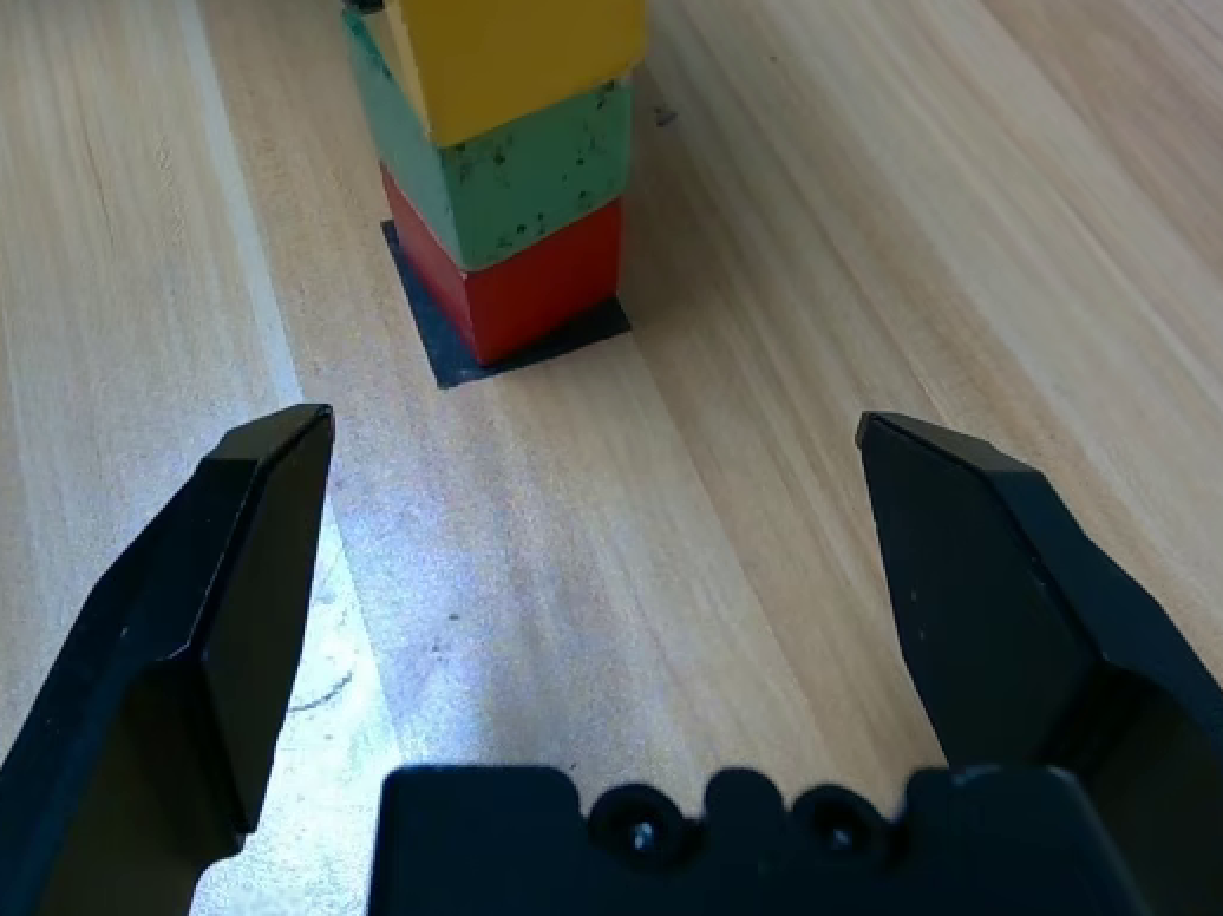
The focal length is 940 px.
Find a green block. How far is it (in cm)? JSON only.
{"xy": [518, 182], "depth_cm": 18.0}
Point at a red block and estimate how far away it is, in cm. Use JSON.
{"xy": [508, 303], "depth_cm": 20.9}
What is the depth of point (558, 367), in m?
0.221
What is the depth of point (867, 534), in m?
0.194
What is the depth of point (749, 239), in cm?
23.3
